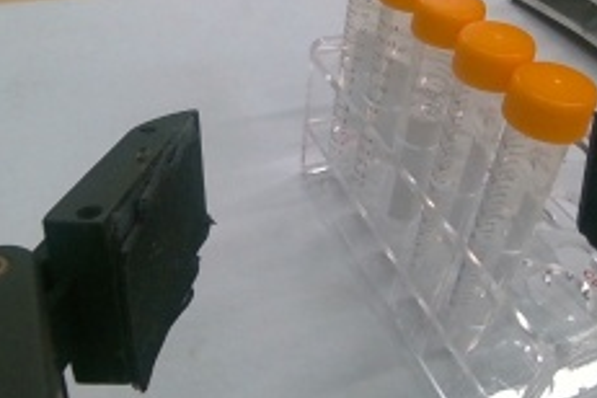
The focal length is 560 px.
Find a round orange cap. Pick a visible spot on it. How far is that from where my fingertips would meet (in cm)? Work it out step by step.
Where the fingertips would meet: pixel (385, 149), depth ~ 11.2 cm
Round orange cap: pixel (448, 6), depth ~ 16.3 cm
Ahead = object depth - fingertip depth = 16.3 - 11.2 = 5.1 cm
Right of the fingertips ~ 2.3 cm
Down from the fingertips ~ -4.1 cm
Total distance = sqrt(ahead**2 + right**2 + down**2) = sqrt(5.1**2 + 2.3**2 + (-4.1)**2) = 6.9 cm
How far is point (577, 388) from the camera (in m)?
0.20
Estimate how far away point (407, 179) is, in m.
0.18
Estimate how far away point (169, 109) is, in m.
0.31
